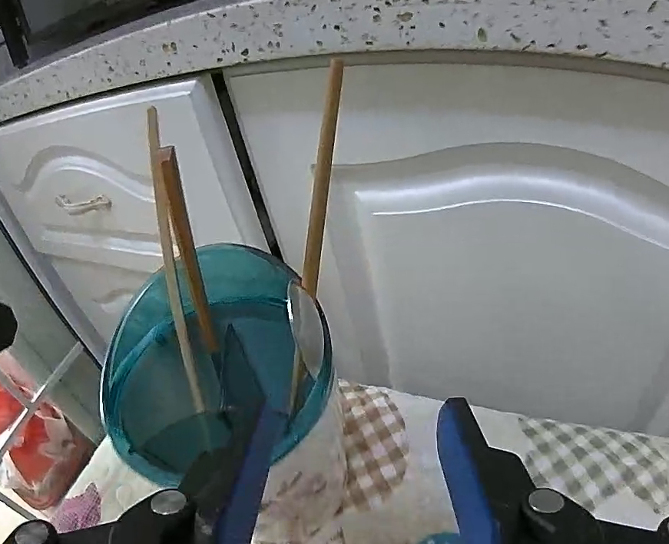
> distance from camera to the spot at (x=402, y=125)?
29 centimetres.
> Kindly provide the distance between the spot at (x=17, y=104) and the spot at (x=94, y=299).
34 centimetres.
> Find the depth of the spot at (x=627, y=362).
33 centimetres.
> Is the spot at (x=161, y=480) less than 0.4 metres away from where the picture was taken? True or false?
True.
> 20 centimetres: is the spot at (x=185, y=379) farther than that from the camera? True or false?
True.
